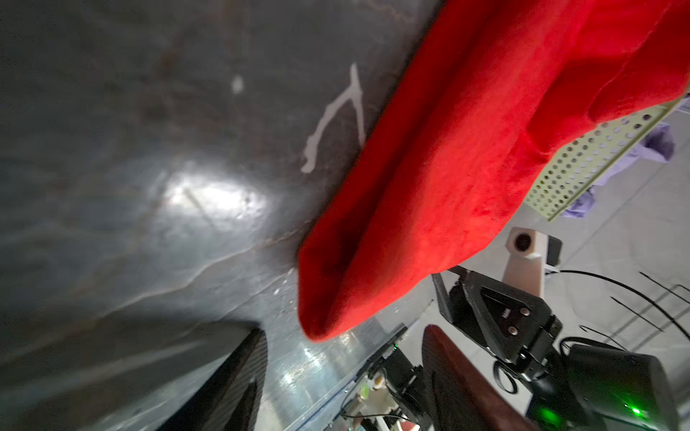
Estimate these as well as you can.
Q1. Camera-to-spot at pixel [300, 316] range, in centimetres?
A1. 8.2 centimetres

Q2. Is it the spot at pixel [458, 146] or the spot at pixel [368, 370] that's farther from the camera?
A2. the spot at pixel [368, 370]

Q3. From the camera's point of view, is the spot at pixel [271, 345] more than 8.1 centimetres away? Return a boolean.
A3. true

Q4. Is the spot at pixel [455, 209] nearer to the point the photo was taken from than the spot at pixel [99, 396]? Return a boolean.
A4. false

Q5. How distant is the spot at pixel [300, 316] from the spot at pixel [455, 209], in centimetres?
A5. 8.5 centimetres

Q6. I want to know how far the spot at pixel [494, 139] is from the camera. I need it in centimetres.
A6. 10.1 centimetres

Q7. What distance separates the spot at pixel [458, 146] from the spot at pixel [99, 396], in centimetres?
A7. 11.4 centimetres

